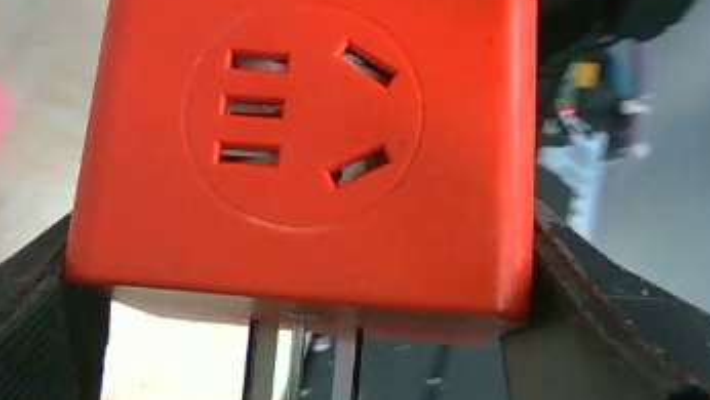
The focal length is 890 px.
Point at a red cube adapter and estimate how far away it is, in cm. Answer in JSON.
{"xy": [308, 109], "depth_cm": 11.4}
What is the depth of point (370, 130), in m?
0.11
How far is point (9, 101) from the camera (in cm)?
31.2
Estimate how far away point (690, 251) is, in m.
0.53
